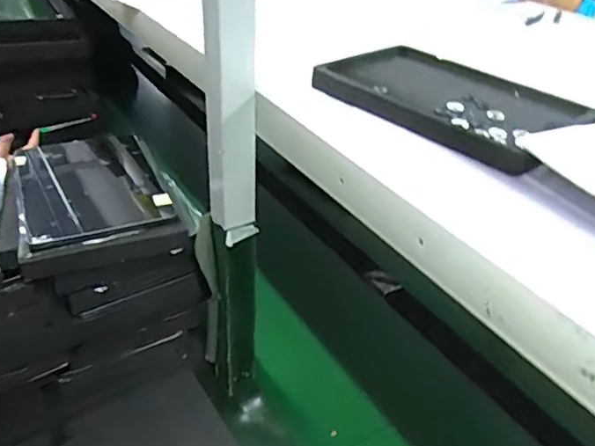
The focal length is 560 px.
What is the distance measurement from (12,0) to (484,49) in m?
1.43

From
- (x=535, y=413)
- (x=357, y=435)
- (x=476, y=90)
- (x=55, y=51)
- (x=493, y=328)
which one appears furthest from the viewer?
(x=55, y=51)

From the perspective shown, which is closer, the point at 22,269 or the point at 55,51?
the point at 22,269

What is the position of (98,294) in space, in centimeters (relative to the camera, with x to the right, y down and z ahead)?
(-24.3, 8.7, 69.0)

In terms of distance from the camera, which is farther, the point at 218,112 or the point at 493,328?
the point at 218,112

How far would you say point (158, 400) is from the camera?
2.580 feet

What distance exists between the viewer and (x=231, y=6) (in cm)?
52.2

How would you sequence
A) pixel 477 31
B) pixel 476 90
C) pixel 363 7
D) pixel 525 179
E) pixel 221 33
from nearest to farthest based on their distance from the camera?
pixel 525 179, pixel 221 33, pixel 476 90, pixel 477 31, pixel 363 7

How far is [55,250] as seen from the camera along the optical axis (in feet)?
2.09

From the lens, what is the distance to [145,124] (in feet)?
5.42

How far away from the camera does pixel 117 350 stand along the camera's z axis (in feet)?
2.55

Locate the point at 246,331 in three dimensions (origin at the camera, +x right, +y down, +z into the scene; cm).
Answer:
(-7.0, 15.0, 78.5)

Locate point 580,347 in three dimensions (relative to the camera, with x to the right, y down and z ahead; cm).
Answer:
(16.1, 7.1, 32.2)

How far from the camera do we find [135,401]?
78.2 centimetres

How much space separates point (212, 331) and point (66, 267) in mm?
221

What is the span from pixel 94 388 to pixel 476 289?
589 millimetres

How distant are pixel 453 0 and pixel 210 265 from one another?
79.1 centimetres

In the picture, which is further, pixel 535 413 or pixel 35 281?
pixel 535 413

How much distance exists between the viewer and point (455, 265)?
0.39 metres

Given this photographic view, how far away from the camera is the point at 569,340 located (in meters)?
0.33

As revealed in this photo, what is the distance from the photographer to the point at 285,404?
817 mm

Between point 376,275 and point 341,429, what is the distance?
1.162ft

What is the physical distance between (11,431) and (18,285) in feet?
0.76
